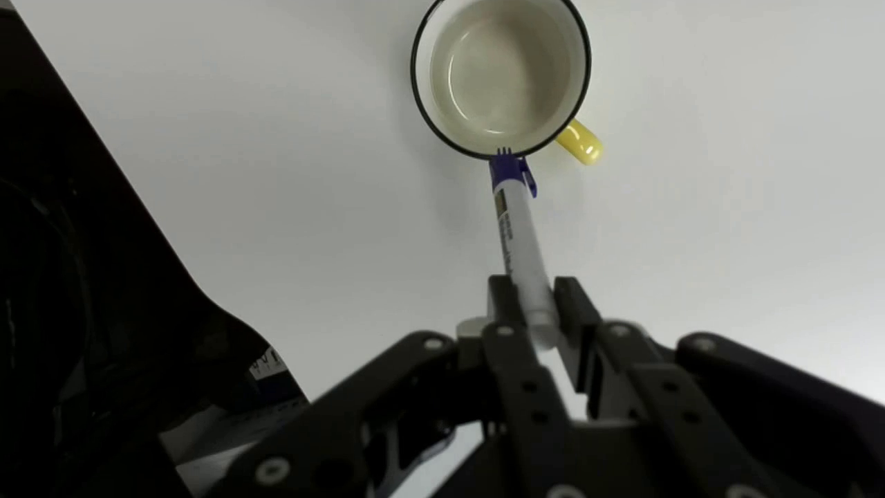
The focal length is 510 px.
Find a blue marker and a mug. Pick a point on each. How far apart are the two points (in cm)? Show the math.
Blue marker: at (508, 167), depth ≈ 23.0 cm
Mug: at (499, 49), depth ≈ 33.1 cm
Gap in the image plane ≈ 9.4 cm
Depth gap = 33.1 - 23.0 = 10.1 cm
Total distance = sqrt(gap in the image plane^2 + depth gap^2) = sqrt(9.4^2 + 10.1^2) = 13.8 cm
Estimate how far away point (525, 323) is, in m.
0.139
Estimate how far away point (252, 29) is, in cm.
35.8
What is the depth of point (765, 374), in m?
0.109
